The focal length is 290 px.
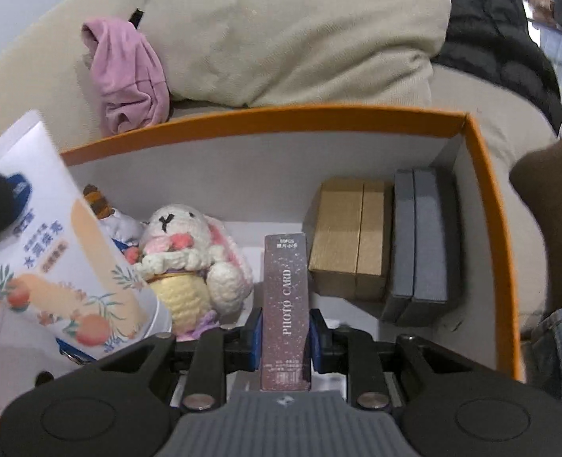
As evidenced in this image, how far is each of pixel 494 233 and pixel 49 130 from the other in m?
0.468

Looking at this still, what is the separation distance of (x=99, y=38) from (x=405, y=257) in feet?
1.421

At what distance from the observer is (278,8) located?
0.253 metres

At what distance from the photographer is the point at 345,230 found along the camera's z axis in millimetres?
158

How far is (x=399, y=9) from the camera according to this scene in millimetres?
227

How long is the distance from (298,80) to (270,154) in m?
0.164

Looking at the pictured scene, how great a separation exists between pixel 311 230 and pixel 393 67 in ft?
0.611

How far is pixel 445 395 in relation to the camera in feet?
0.163

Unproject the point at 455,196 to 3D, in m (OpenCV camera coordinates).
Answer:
(0.092, -0.018, 0.136)

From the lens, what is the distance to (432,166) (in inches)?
5.79

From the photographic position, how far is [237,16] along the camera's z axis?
268mm

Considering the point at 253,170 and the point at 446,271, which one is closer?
the point at 446,271

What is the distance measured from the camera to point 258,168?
0.582 ft

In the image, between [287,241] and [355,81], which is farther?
[355,81]

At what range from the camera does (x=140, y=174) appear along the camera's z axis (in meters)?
0.192

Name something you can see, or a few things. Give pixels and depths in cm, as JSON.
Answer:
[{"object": "small striped toy", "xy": [98, 202], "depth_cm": 20.2}, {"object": "orange box", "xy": [490, 200], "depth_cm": 10.0}, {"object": "crocheted white rabbit", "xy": [193, 256], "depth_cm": 16.2}]

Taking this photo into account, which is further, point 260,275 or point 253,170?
point 260,275

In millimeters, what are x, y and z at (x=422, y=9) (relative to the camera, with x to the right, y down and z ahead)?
(150, -243, 226)
